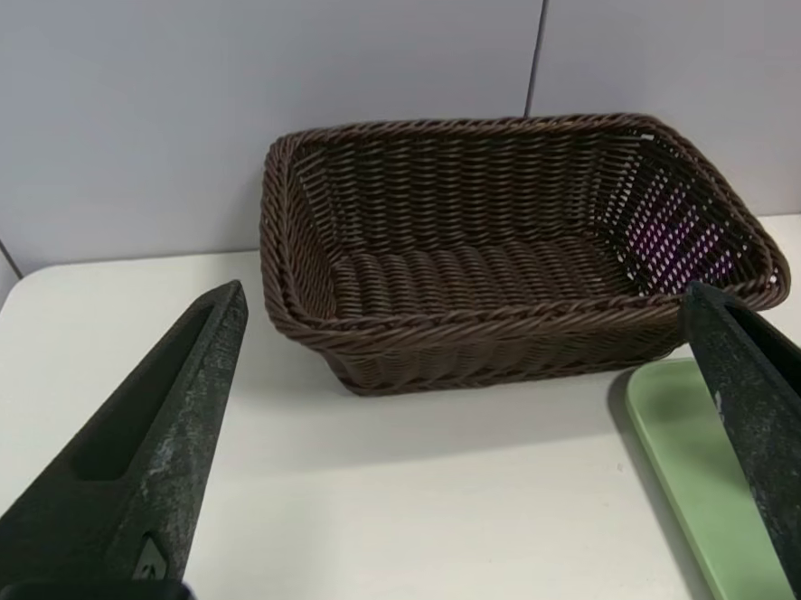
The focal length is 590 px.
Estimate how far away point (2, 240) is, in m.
0.44
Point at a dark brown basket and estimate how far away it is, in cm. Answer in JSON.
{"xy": [526, 334], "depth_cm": 29.8}
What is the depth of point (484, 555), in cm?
30.9
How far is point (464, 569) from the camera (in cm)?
30.3
